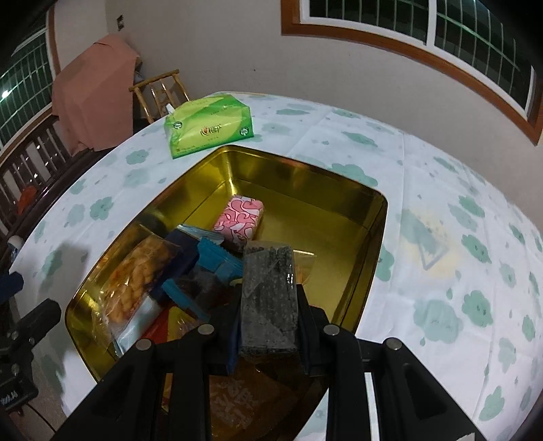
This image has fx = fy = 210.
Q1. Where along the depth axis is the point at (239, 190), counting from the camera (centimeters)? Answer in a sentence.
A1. The picture puts the point at (239, 190) at a depth of 23.3 cm.

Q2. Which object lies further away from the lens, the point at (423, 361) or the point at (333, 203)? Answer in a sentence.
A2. In terms of distance to the camera, between the point at (423, 361) and the point at (333, 203) the larger belongs to the point at (333, 203).

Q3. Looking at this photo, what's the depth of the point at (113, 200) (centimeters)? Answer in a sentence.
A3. The point at (113, 200) lies at roughly 24.1 cm from the camera.

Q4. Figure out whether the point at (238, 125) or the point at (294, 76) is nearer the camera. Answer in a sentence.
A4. Comparing the point at (294, 76) and the point at (238, 125), the smaller distance from the camera belongs to the point at (238, 125).

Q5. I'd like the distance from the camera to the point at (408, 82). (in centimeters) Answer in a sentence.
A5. The camera sees the point at (408, 82) at a depth of 61.0 cm.

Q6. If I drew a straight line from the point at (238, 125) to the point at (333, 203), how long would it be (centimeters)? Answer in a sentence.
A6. The actual distance between the point at (238, 125) and the point at (333, 203) is close to 19.3 cm.

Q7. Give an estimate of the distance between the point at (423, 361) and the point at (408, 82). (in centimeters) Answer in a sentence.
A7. The vector from the point at (423, 361) to the point at (408, 82) has a length of 109.9 cm.

